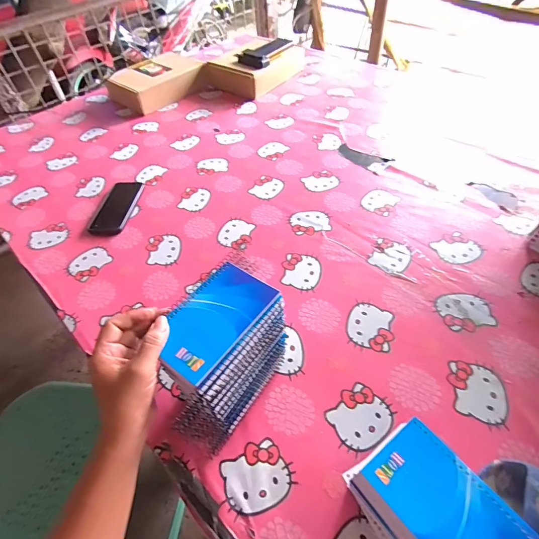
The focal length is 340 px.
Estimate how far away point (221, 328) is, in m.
0.36
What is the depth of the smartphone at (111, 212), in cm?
76.9
